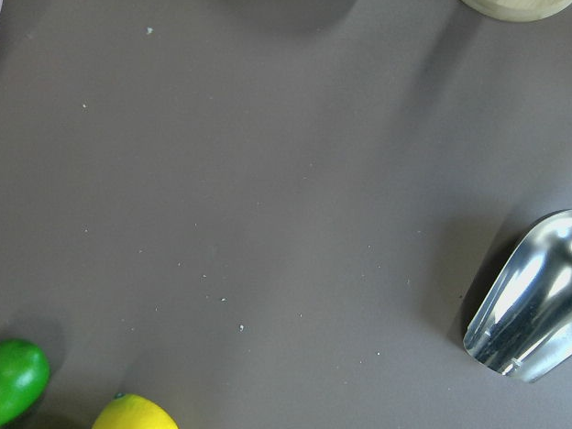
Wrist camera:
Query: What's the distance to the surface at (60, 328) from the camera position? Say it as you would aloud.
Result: Thirty-four centimetres.
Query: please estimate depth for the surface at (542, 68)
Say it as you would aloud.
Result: Thirty-seven centimetres.
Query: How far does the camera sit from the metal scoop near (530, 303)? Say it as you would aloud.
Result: Thirty-four centimetres.
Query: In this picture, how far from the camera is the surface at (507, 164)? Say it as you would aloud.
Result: Thirty-six centimetres.
